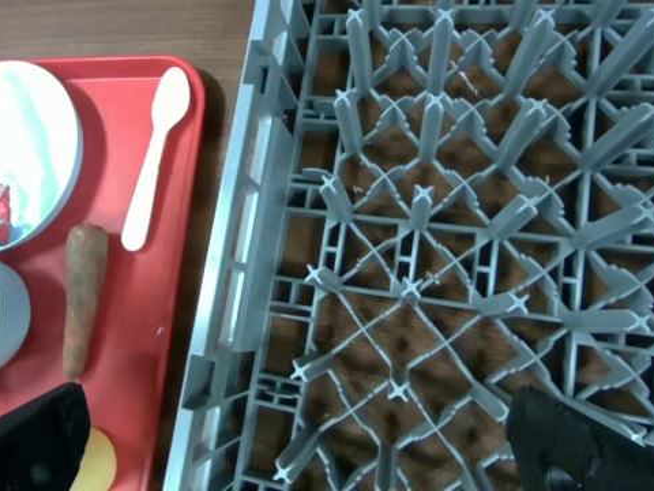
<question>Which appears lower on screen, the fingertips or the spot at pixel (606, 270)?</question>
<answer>the fingertips</answer>
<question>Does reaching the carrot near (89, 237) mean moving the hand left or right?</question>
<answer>left</answer>
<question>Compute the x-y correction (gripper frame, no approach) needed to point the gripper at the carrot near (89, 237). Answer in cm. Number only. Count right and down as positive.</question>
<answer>[-16.8, 7.0]</answer>
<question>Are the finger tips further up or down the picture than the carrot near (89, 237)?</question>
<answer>down</answer>
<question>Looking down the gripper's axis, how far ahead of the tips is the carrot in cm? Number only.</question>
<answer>24.8</answer>
